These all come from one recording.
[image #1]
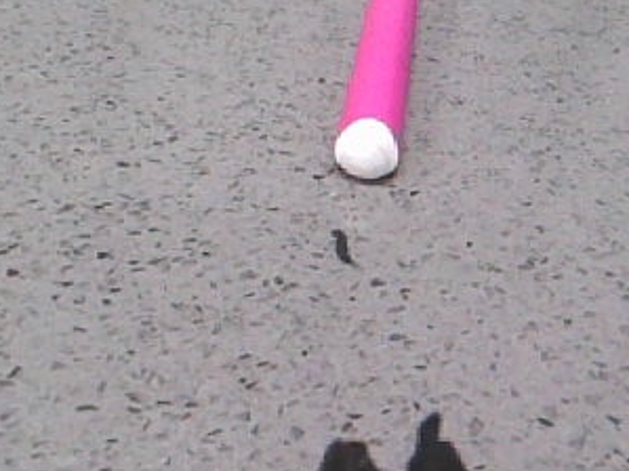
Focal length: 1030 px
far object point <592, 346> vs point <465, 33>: point <465, 33>
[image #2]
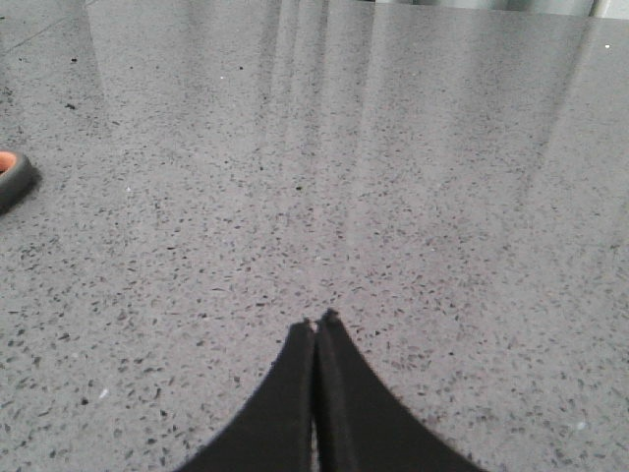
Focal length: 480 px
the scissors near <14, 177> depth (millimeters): 226
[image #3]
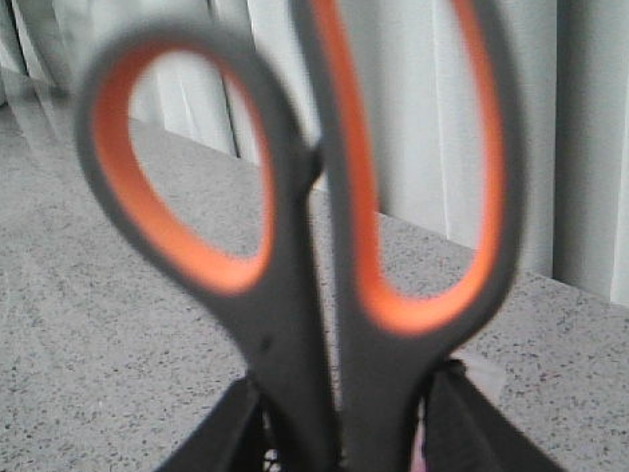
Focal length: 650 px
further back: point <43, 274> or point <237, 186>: point <237, 186>
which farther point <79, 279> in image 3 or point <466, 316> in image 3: point <79, 279> in image 3
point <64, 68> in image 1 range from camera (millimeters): 278
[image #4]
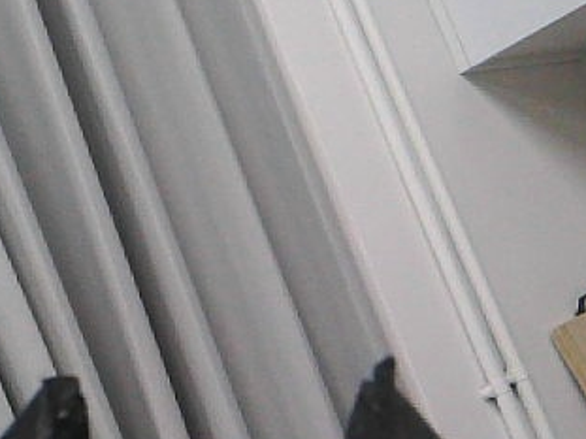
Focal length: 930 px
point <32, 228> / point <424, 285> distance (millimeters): 529
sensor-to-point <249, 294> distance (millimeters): 960
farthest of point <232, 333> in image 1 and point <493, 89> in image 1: point <493, 89> in image 1
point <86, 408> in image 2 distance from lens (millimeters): 146
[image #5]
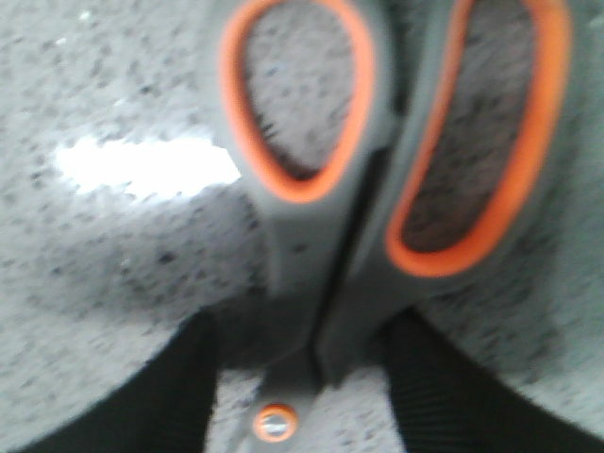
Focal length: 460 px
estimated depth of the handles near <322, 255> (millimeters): 111
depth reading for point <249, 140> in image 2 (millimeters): 288
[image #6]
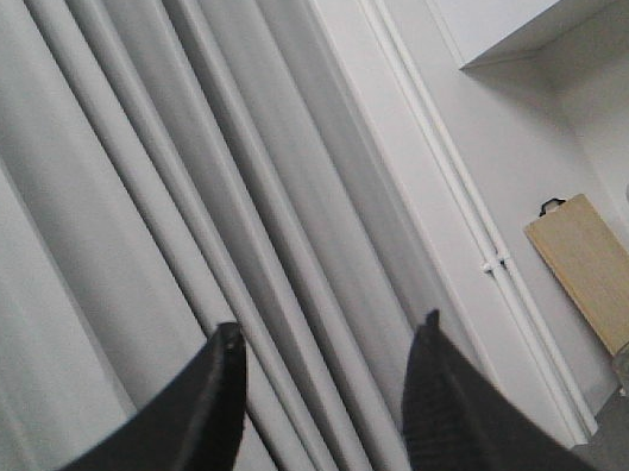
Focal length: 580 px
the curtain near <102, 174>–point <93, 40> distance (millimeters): 194
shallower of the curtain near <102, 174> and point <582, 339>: curtain near <102, 174>
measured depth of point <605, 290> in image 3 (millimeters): 364
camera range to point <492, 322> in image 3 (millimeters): 356
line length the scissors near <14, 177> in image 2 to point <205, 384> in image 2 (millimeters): 147
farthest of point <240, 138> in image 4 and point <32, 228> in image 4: point <240, 138> in image 4
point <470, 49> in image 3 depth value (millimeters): 101
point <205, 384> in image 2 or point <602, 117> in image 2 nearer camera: point <205, 384> in image 2
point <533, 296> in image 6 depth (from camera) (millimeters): 1165
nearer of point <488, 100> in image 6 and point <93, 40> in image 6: point <93, 40> in image 6
